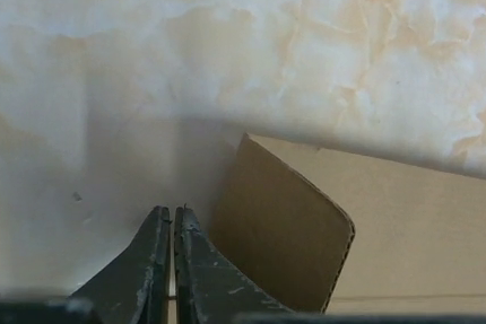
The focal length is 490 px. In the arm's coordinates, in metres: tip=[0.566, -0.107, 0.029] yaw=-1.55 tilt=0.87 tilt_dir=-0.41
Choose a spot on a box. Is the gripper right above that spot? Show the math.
Box: at (405, 238)
Where the gripper would land: (163, 216)
Offset right in the image: about 0.112 m
Offset up in the image: about -0.019 m
Image right, in the arm's axes = (cos(yaw), sin(yaw)) = (cos(-1.55), sin(-1.55)) = (0.021, -1.000)
Image up, in the arm's axes = (-sin(yaw), cos(yaw)) = (1.000, 0.021)
Move = offset right * image right + offset up * image up = 0.112 * (0.021, -1.000) + (-0.019) * (1.000, 0.021) = (-0.017, -0.112) m
Target = tip + move = (0.566, -0.107) + (-0.017, -0.112) = (0.549, -0.219) m
Length of the move = sqrt((-0.017)^2 + (-0.112)^2) = 0.113 m
Lined up (within 0.02 m)? 0.113 >= 0.02, so no
